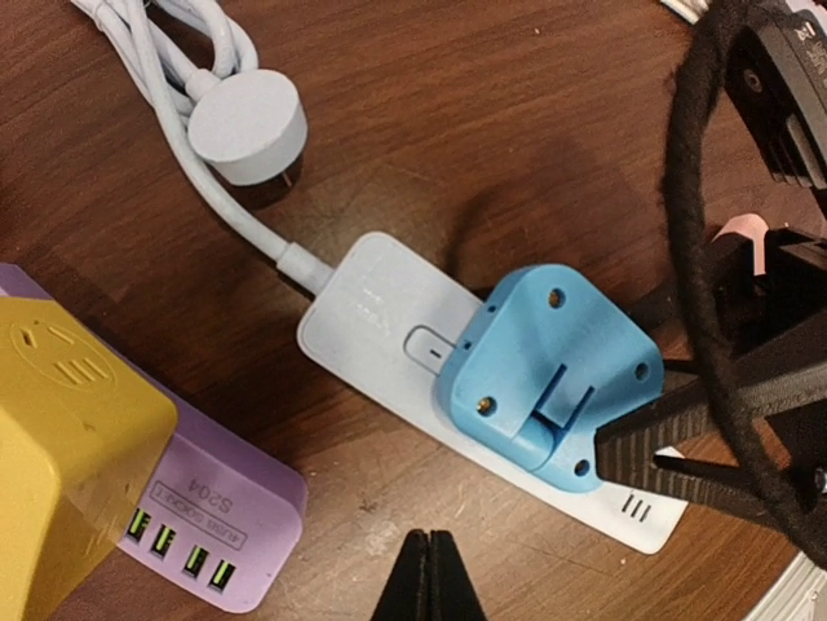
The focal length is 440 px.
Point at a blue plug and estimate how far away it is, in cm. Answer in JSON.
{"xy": [549, 362], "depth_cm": 12.0}
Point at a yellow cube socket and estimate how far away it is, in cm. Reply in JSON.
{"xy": [87, 427], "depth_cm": 6.6}
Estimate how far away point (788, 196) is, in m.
0.217
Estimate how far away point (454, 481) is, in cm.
16.1
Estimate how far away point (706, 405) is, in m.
0.083
